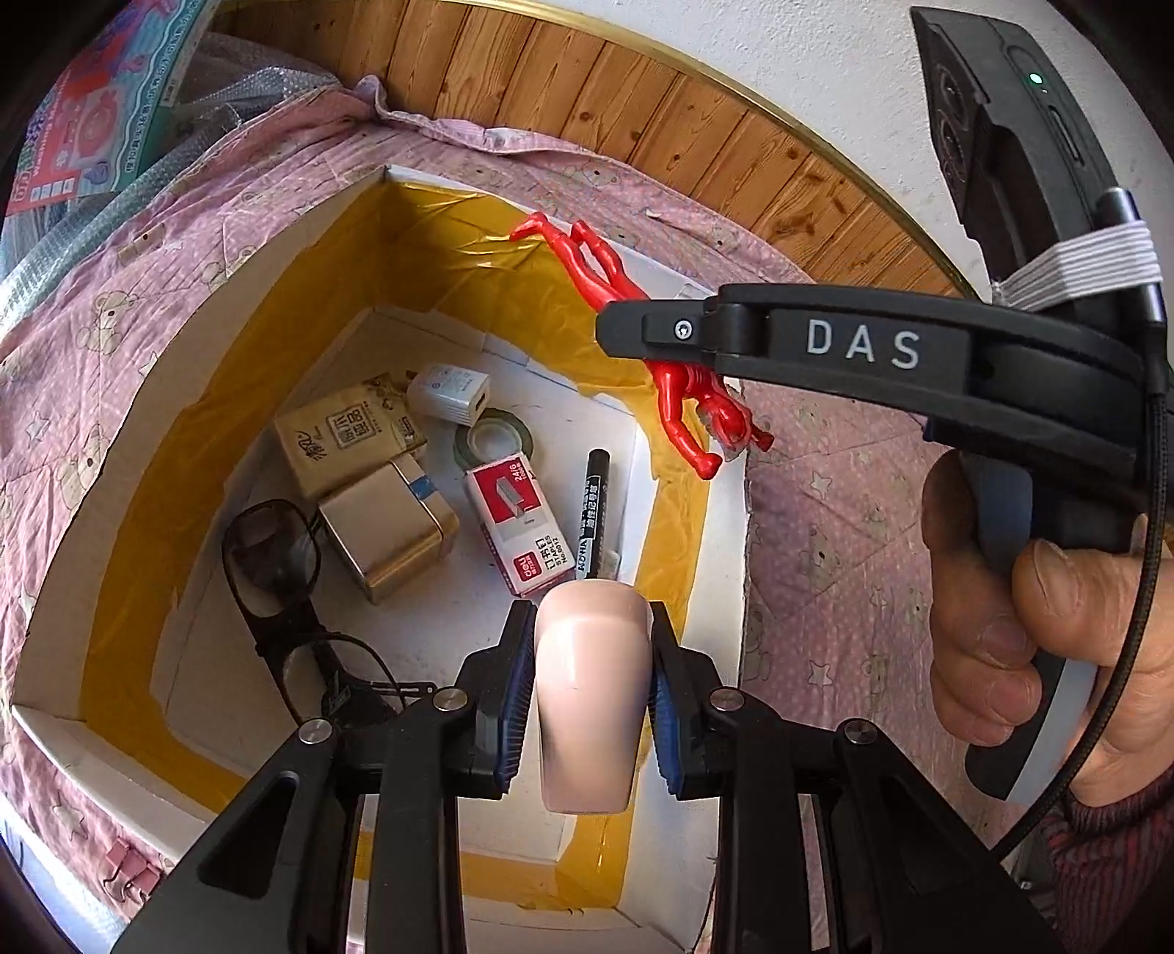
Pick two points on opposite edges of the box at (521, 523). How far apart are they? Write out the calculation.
True size ≈ 3.9 cm
Edge pixels: (486, 538), (551, 511)
Apparent size = √((551 − 486)² + (538 − 511)²) = 70 px
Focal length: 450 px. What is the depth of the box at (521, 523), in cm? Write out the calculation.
Distance = focal length × true size ÷ apparent size = 450 × 3.9 ÷ 70 = 25.1 cm
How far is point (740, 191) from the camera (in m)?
0.45
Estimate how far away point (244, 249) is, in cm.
24.5
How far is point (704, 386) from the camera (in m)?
0.13
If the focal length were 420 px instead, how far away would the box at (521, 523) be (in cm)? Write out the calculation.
Distance = focal length × true size ÷ apparent size = 420 × 3.9 ÷ 70 = 23.4 cm
